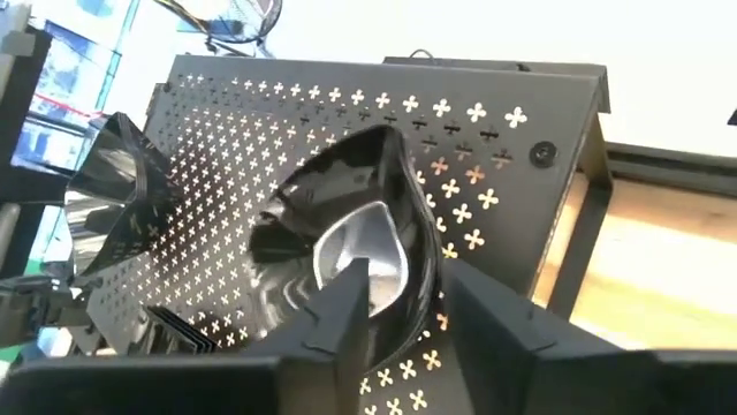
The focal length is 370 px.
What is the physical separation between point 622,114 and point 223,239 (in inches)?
10.94

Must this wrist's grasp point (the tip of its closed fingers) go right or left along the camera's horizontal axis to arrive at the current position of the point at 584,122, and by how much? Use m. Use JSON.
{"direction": "right", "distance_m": 0.061}

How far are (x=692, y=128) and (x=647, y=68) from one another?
0.180 ft

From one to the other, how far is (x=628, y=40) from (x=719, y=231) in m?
0.147

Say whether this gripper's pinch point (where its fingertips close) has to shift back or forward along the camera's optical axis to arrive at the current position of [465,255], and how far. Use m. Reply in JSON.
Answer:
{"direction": "forward", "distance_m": 0.029}

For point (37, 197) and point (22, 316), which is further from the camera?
point (37, 197)

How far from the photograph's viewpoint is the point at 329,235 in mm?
143

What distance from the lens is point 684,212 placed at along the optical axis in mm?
226

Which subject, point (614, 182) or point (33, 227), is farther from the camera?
point (33, 227)

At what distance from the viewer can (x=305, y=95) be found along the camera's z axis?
0.686ft

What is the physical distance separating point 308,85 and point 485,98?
0.346 feet

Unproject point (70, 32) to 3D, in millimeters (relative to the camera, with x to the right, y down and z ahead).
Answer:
(-2150, -1237, 2611)

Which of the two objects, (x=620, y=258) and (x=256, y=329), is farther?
(x=620, y=258)

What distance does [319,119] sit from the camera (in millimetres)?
198

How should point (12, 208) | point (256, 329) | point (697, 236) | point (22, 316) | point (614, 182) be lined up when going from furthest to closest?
point (12, 208)
point (22, 316)
point (614, 182)
point (697, 236)
point (256, 329)

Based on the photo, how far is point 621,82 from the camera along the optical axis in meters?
0.265

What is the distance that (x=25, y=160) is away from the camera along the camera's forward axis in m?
0.834

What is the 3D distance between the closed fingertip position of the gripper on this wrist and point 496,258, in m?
0.040

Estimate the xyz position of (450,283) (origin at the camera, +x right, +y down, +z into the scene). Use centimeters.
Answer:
(1.9, 1.9, 9.4)

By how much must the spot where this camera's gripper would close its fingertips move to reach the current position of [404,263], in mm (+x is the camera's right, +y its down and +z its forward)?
(-1, -1, 13)

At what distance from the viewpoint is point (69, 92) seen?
2.655 metres

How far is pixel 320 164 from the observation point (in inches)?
6.08

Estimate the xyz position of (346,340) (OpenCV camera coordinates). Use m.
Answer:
(-0.005, 0.023, 0.066)

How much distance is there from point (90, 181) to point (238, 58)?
0.478ft

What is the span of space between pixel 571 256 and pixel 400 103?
17.1 cm

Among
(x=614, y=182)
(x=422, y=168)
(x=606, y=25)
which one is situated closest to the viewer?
(x=422, y=168)

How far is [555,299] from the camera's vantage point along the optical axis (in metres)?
0.256
